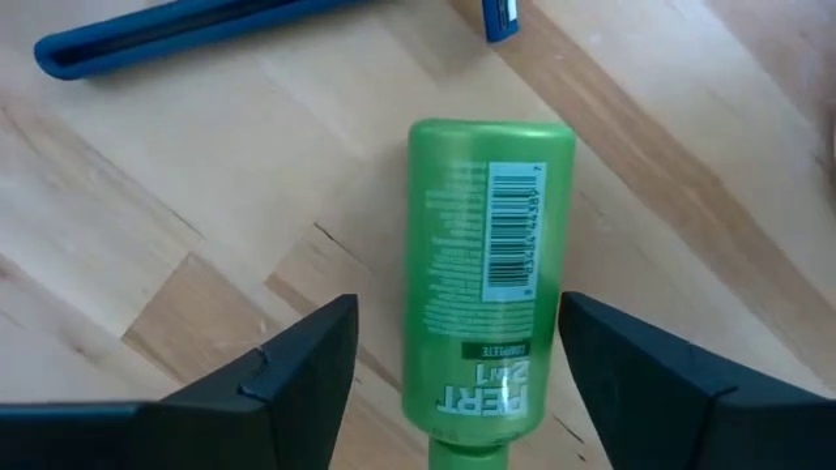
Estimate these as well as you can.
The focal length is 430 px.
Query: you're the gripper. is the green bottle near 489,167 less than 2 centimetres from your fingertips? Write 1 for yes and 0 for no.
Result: 0
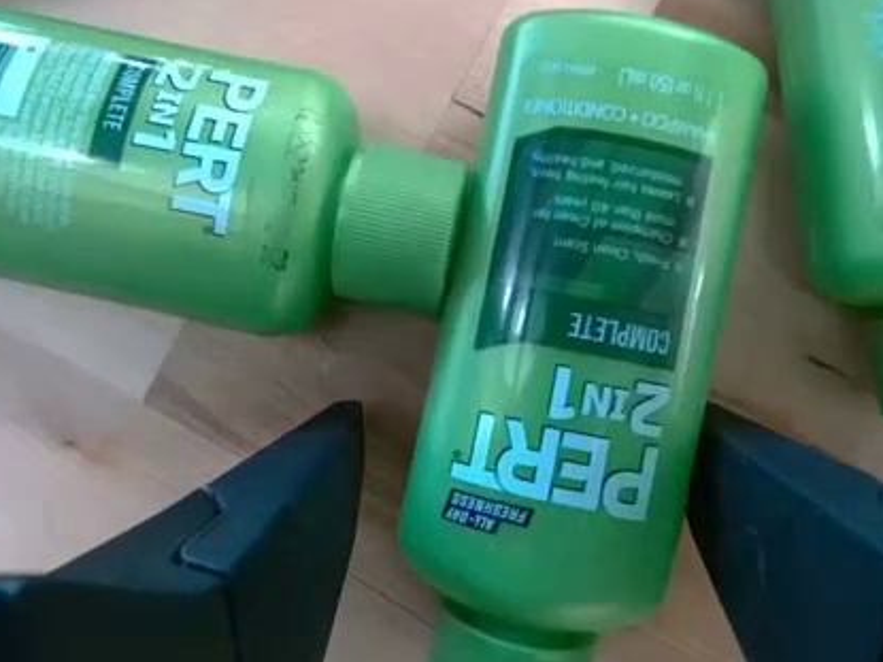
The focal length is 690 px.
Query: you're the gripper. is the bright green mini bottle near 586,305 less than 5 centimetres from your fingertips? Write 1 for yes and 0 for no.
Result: 1
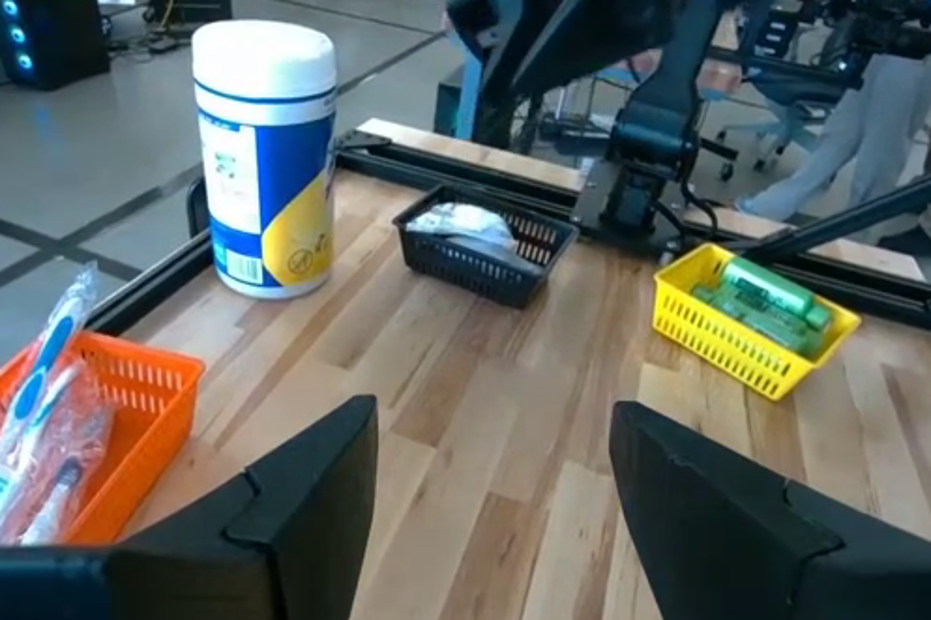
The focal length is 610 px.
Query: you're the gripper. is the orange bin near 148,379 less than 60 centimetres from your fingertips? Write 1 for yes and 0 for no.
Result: 1
